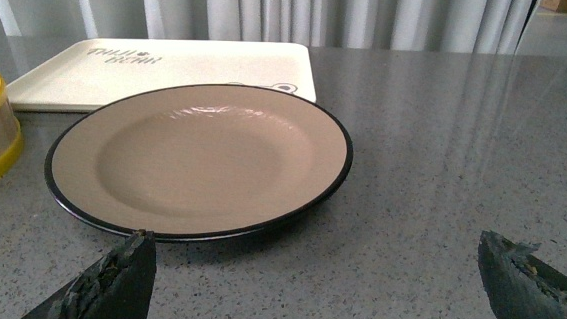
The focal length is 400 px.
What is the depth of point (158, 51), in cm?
68.0
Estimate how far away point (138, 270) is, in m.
0.088
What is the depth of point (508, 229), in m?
0.302
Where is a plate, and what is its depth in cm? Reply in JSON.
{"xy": [199, 162], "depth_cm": 33.9}
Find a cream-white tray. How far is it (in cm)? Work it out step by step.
Position in the image: (99, 72)
Opposite edges: (19, 78), (309, 65)
Span in pixels = √((309 − 19)² + (78 − 65)²) = 290 px
Real span ≈ 40.2 cm
Distance from the camera = focal length × real span / span in pixels = 400 × 40.2 / 290 = 55.4 cm
